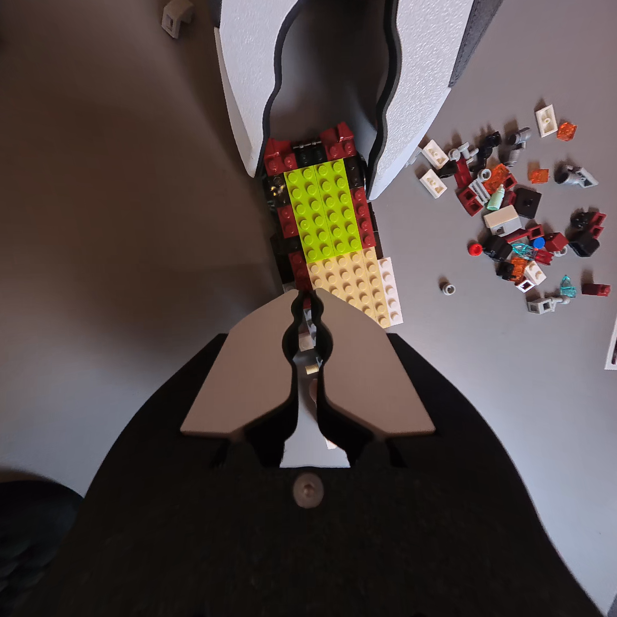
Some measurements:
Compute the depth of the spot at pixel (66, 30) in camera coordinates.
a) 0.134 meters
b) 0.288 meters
a) 0.134 meters
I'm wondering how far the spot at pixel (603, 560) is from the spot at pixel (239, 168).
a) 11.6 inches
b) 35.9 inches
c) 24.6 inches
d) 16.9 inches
d) 16.9 inches
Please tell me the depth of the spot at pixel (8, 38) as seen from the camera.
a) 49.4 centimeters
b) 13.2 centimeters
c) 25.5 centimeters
b) 13.2 centimeters
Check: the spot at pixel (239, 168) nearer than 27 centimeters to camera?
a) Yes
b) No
a) Yes
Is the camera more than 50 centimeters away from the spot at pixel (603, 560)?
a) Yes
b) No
b) No
